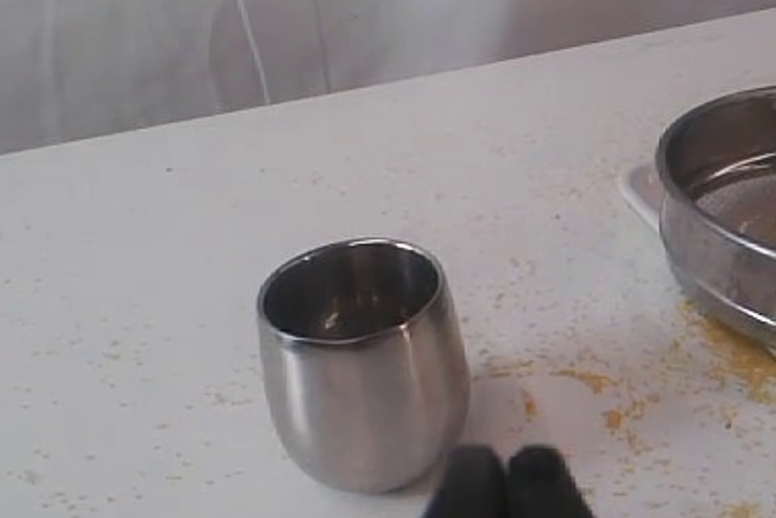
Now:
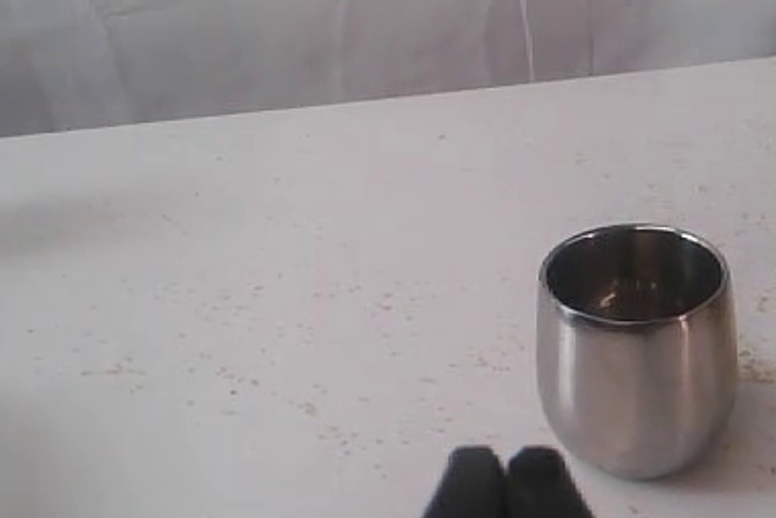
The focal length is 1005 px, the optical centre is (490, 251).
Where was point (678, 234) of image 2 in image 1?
[393, 244]
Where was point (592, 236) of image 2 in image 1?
[309, 258]
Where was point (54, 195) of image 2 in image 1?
out of view
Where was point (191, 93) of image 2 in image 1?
out of view
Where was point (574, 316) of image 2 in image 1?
[295, 342]
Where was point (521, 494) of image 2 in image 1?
on the gripper
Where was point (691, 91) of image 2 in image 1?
[423, 100]
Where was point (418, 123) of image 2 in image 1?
[145, 158]
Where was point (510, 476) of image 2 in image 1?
on the gripper
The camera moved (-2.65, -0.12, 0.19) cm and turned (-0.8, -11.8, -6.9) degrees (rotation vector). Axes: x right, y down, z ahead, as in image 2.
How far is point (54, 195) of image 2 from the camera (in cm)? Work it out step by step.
In image 1: out of view, so can't triangulate
Estimated depth ≈ 63.6 cm
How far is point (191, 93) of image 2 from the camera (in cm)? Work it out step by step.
In image 1: out of view, so can't triangulate
Estimated depth ≈ 80.5 cm
